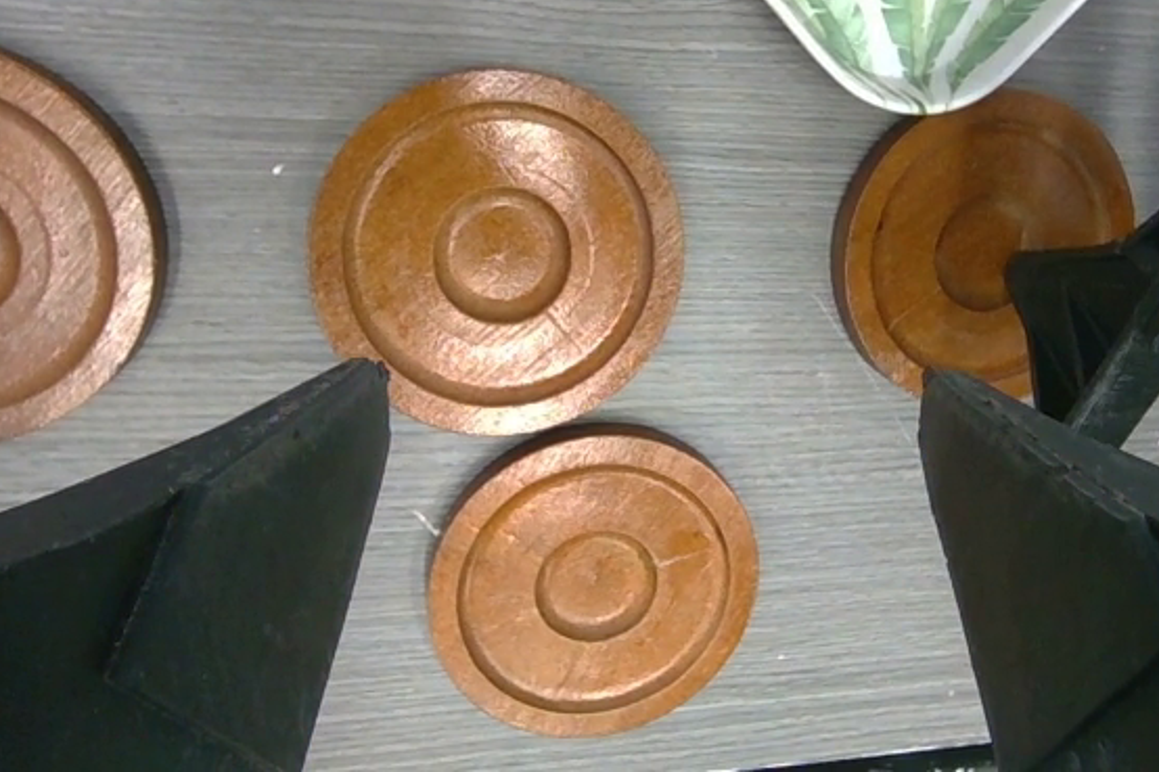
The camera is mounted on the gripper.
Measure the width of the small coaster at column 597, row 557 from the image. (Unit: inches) 4.3 inches.
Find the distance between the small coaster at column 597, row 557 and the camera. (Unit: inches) 11.7 inches.
